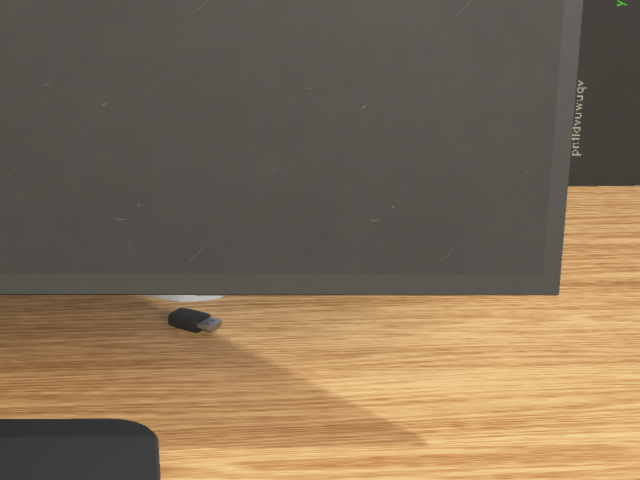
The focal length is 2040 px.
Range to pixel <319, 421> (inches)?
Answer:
44.5 in.
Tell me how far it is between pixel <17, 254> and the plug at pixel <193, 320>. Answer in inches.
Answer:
11.2 in.
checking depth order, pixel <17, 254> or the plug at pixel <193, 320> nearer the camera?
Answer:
Pixel <17, 254>.
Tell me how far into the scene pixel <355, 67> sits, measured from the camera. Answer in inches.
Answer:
37.7 in.
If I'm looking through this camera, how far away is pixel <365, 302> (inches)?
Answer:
51.6 in.
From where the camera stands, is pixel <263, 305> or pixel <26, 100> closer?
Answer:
Pixel <26, 100>.
